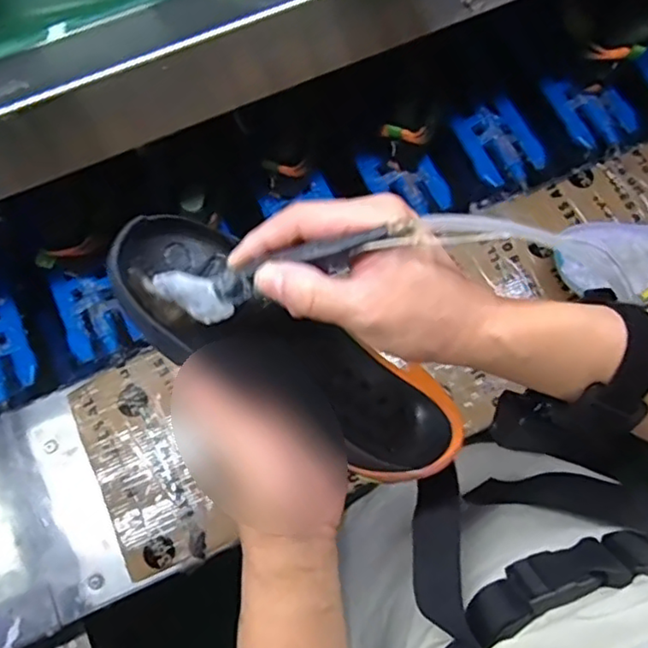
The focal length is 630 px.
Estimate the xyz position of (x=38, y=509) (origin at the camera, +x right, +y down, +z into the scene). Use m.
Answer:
(-0.315, 0.205, 0.691)

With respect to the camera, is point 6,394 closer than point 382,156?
Yes

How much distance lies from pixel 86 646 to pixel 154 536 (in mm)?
162

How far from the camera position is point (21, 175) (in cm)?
80.3

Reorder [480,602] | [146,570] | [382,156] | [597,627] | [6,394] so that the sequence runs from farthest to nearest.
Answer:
[382,156]
[6,394]
[146,570]
[480,602]
[597,627]

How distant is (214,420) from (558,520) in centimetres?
22.8

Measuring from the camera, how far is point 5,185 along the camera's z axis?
80.0cm

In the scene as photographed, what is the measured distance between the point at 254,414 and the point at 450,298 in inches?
5.56

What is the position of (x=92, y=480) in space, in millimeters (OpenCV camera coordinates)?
(-256, 174, 692)

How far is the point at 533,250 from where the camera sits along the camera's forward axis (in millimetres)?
766

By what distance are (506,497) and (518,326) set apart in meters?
0.211

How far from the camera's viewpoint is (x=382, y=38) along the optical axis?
844 mm

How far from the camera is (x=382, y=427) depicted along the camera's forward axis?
411mm

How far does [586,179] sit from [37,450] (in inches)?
29.41

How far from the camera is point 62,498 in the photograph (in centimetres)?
69.3

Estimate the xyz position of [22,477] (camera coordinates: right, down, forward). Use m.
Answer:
(-0.340, 0.173, 0.705)

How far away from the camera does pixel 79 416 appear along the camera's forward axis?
2.303 ft

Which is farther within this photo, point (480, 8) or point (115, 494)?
point (115, 494)

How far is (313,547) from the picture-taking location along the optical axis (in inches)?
14.67

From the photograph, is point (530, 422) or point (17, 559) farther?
point (17, 559)

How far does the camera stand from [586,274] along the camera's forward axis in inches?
28.66

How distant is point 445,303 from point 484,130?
0.636m

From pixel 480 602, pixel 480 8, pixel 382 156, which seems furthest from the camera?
pixel 382 156
